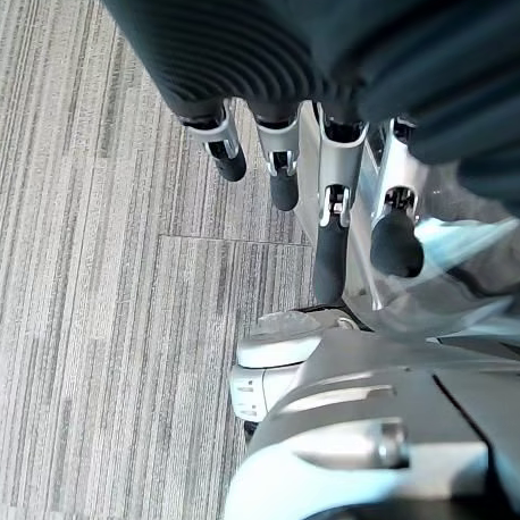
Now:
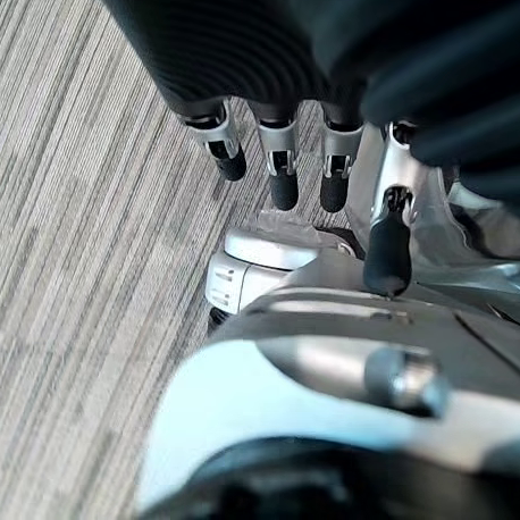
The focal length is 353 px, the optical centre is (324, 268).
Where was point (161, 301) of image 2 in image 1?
[199, 428]
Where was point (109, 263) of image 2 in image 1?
[142, 408]
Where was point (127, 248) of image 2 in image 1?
[154, 387]
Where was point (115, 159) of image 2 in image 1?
[124, 311]
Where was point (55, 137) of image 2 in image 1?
[67, 312]
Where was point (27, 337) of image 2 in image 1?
[85, 509]
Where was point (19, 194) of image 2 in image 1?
[48, 373]
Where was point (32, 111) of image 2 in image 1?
[43, 296]
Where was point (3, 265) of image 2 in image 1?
[48, 444]
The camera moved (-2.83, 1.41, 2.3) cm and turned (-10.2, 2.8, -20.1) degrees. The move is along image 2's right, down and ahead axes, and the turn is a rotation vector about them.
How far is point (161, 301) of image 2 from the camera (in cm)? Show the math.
In image 1: (199, 428)
Lens distortion: small
Corrected for the turn = (199, 428) rotated by (10.2, -2.8, 20.1) degrees = (151, 308)
Disparity in x = 151 - 161 = -10 px
Pixels from centre = 151 - 324 = -173 px
Depth = (focal length * move right - pixels from centre * move ahead) / disparity = (353 * (-2.83) - (-173) * 2.3) / (-10) = (-998.99 - (-397.9)) / (-10) = -601.09 / (-10) = 60.1 cm
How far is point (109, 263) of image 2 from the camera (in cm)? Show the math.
In image 1: (142, 408)
Lens distortion: small
Corrected for the turn = (142, 408) rotated by (10.2, -2.8, 20.1) degrees = (101, 272)
Disparity in y = 272 - 263 = 9 px, too small to triangulate
Estimated depth ~ 58.8 cm
